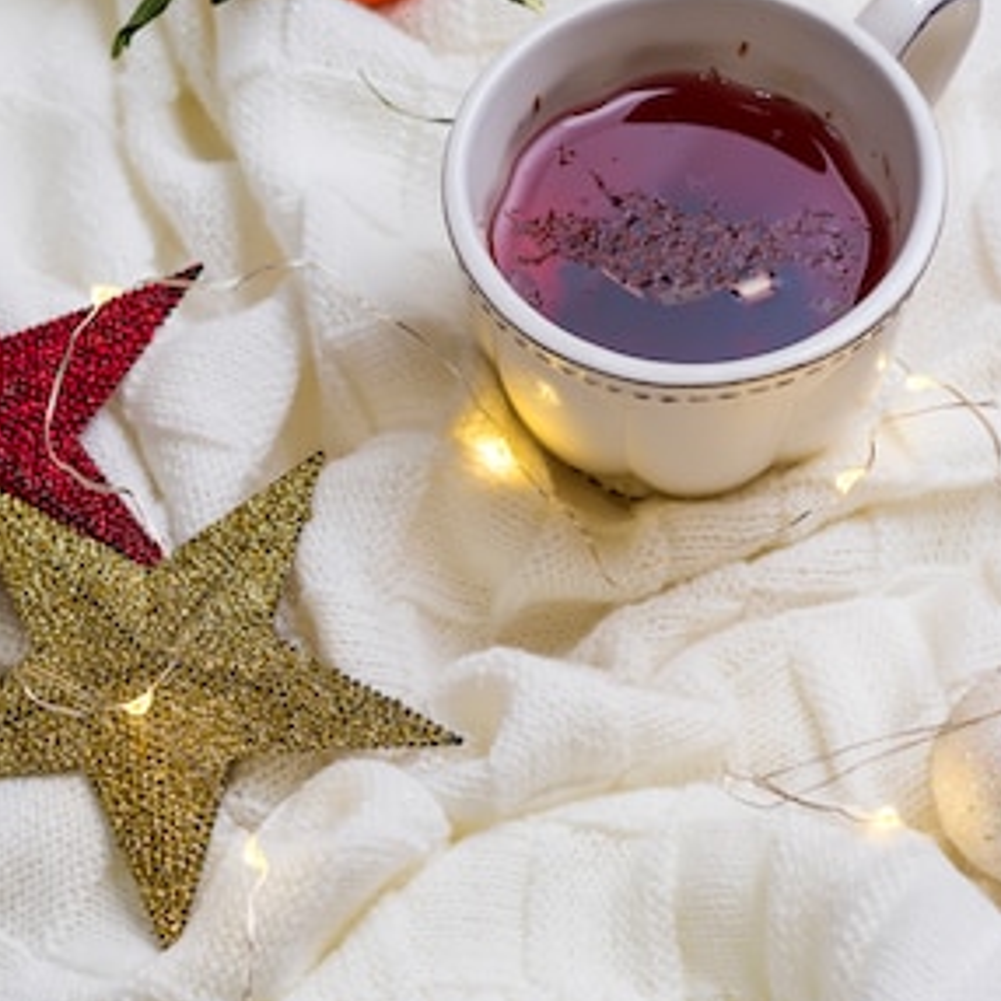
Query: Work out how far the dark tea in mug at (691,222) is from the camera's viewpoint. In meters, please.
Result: Approximately 0.717 m.
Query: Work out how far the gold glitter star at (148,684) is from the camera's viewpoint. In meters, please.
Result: Approximately 0.721 m.
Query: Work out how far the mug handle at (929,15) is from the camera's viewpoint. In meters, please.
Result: Approximately 0.706 m.
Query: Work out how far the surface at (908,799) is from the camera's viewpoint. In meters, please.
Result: Approximately 0.715 m.
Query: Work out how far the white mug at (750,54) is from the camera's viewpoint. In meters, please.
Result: Approximately 0.725 m.
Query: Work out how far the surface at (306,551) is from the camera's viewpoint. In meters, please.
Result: Approximately 0.736 m.
